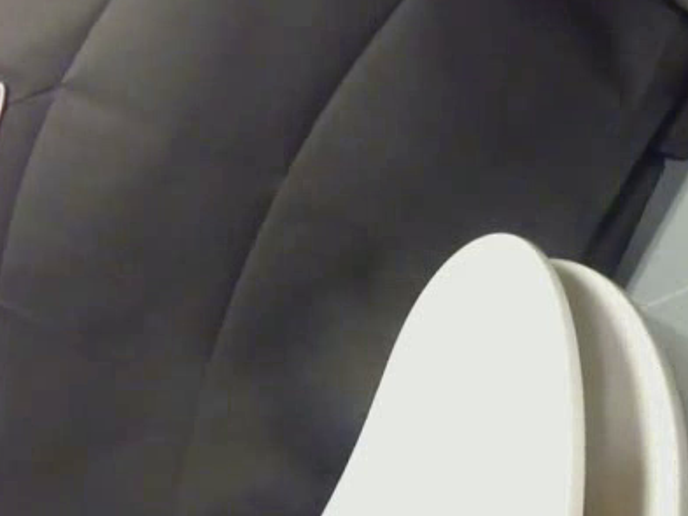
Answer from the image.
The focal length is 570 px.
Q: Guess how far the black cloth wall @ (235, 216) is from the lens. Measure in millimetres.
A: 675 mm
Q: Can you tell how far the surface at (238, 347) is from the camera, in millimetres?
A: 739 mm
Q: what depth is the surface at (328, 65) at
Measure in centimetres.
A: 61.8 cm
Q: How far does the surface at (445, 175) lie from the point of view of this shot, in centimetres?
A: 67.2 cm
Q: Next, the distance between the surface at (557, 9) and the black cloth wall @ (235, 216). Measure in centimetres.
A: 46.4 cm
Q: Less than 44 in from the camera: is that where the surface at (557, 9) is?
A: yep
